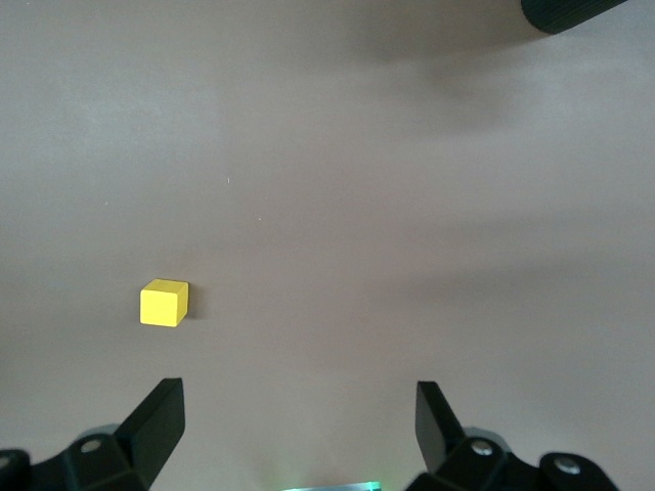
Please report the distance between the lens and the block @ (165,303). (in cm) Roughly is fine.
Approximately 53 cm.
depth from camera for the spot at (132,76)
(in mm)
Approximately 508 mm.
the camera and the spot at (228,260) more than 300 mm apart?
Yes
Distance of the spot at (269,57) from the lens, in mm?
Looks like 507 mm.
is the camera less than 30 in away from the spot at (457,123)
Yes
